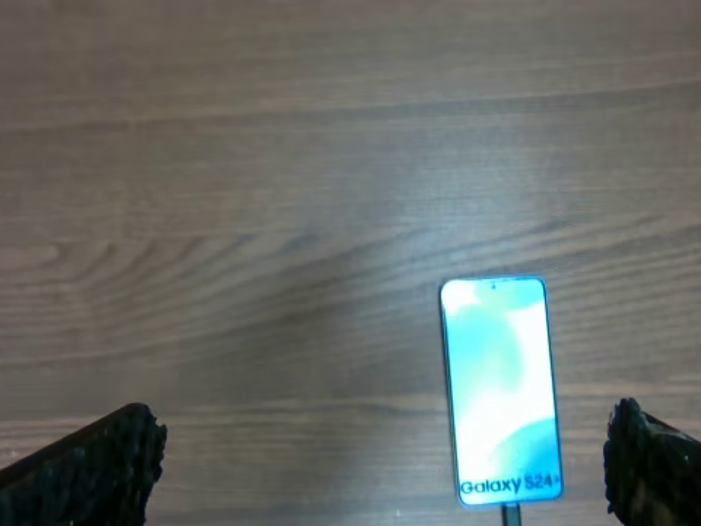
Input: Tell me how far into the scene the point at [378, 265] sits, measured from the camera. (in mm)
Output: The point at [378, 265] sits about 345 mm away.
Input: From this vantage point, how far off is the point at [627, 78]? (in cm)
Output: The point at [627, 78] sits about 34.2 cm away.
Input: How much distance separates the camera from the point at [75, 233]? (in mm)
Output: I'd estimate 358 mm.
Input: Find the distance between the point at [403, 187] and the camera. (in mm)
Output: Roughly 347 mm.
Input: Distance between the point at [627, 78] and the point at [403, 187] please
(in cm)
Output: ~19.1 cm
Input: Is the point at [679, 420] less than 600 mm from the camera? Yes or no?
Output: yes
